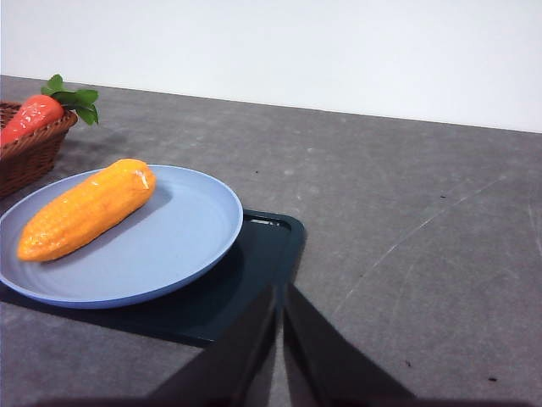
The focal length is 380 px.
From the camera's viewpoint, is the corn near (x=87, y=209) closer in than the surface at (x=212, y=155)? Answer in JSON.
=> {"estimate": true}
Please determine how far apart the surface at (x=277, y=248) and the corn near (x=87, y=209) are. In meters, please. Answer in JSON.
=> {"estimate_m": 0.163}
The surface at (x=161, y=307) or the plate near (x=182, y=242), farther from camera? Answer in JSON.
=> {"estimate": "plate near (x=182, y=242)"}
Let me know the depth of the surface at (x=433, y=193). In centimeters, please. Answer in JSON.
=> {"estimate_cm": 46.0}
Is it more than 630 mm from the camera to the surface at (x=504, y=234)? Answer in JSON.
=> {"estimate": false}
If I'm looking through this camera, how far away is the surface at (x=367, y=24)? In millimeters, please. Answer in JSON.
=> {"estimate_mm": 638}
